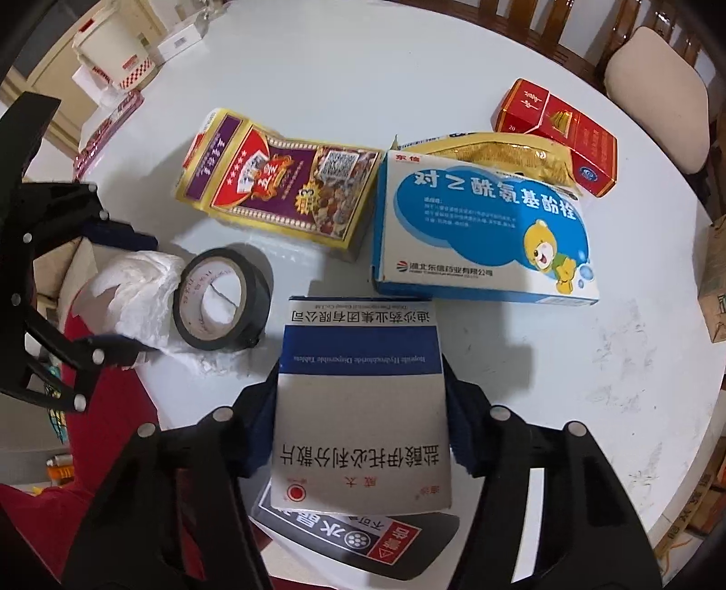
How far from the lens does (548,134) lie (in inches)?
4.80

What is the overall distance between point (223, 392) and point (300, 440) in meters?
0.08

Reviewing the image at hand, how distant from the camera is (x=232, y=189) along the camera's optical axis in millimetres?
135

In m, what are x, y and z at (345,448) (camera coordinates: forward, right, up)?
(0.081, -0.006, -0.051)

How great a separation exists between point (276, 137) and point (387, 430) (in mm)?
160

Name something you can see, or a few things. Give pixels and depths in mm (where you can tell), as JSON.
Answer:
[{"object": "black tape roll", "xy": [254, 291], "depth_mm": 124}, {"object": "red pack", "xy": [558, 132], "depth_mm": 121}, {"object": "yellow bag", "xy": [499, 154], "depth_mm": 112}, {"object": "paper cup", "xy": [114, 59]}, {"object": "blue medicine box", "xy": [481, 227], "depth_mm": 102}, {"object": "black carton", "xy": [354, 540]}]

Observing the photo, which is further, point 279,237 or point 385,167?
point 279,237

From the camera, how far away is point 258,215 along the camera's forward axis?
131 millimetres

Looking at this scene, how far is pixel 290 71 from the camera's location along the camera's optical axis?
188 mm

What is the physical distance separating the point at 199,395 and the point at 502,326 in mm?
171

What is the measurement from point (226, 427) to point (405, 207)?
0.10 meters

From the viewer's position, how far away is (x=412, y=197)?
104mm

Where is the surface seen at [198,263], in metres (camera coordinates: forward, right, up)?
(0.132, -0.089, 0.015)

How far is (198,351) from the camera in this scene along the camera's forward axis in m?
0.14

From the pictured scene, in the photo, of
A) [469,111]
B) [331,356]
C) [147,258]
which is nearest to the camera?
[331,356]

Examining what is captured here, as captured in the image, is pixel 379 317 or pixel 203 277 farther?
pixel 203 277

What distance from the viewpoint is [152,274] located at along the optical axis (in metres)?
0.12

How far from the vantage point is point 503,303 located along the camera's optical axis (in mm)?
126
